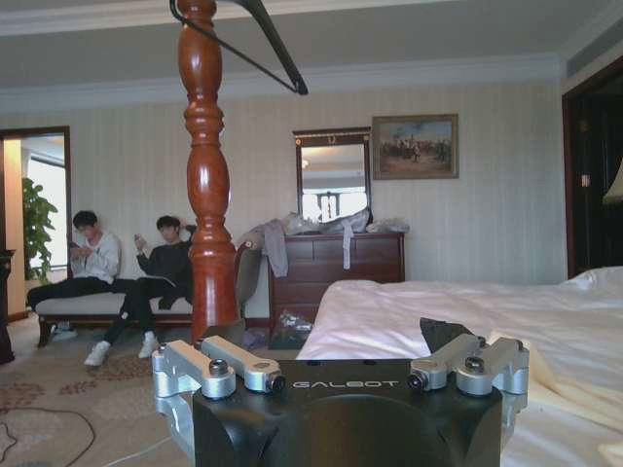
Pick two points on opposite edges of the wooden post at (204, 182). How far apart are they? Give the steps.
True span: about 7.6 cm
Opposite edges: (187, 183), (229, 181)
Span in pixels = sqrt((229 - 187)^2 + (183 - 181)^2) = 42 px
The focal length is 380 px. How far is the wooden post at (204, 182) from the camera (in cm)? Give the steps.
Distance from the camera = focal length * true span / span in pixels = 380 * 7.6 / 42 = 68.8 cm
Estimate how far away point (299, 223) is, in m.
3.32
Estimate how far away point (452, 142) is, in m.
3.64
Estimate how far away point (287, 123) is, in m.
3.78
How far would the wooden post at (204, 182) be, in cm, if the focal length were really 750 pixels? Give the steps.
Distance from the camera = focal length * true span / span in pixels = 750 * 7.6 / 42 = 135.7 cm
